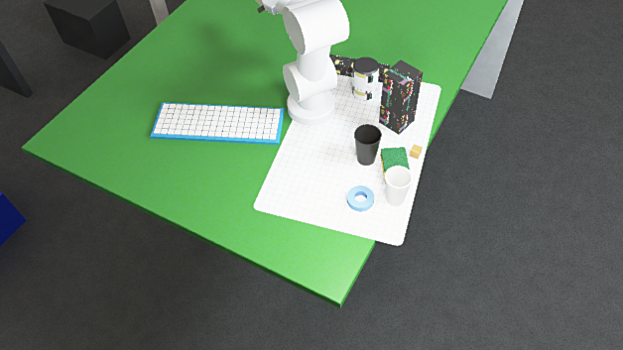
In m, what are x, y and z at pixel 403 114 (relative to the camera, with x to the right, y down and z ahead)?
(0.248, -0.164, 1.453)

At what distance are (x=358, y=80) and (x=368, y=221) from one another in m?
0.430

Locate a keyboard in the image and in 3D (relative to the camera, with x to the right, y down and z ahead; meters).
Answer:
(218, 123), at (-0.260, -0.145, 1.542)

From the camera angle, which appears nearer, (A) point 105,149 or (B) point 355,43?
(A) point 105,149

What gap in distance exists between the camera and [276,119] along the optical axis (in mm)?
1544

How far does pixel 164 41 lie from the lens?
178.8 centimetres

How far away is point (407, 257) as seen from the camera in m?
2.279

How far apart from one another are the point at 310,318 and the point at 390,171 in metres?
1.009

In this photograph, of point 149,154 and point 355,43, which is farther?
point 355,43

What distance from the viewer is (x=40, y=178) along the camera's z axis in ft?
8.516

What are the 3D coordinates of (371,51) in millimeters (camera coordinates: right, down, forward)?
(193, -397, 1731)

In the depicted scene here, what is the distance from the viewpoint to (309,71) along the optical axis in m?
1.395

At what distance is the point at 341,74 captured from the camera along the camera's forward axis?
5.459 ft

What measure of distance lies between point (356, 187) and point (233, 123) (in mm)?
409

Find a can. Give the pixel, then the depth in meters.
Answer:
[365, 78], 1.525 meters

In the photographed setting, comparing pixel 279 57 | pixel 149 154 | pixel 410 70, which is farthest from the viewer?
pixel 279 57

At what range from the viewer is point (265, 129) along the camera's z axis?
4.998 feet

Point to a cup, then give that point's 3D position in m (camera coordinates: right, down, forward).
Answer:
(397,179), at (0.218, 0.012, 1.363)

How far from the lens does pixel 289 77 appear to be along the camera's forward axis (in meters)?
1.465

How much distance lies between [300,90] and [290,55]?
13.40 inches
